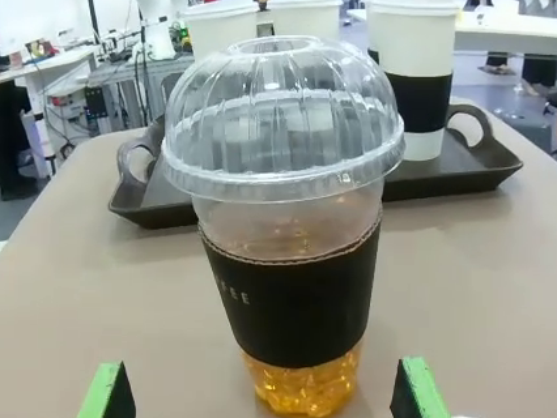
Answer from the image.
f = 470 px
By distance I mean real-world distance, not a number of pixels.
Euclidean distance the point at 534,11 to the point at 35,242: 422.1 centimeters
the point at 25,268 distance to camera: 37.6 centimeters
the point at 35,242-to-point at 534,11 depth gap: 298.8 centimeters
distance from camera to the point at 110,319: 31.1 centimeters
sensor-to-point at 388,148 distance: 15.0 centimeters
